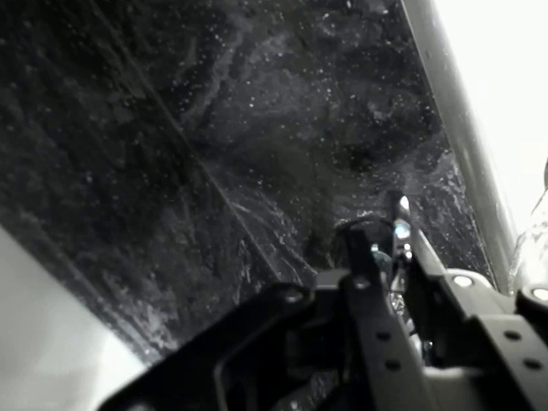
Between point 43,67 and the point at 401,236, how far is it, in cm?
13.9

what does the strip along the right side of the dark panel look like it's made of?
Looks like metal

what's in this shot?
A wrist-camera view of a dark gripper reaching in at the bottom, over a dark, speckled, marbled panel with bright areas on either side.

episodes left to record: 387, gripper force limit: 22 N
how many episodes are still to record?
387 episodes

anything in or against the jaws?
Something shiny between the fingers, can't tell if it's gripped

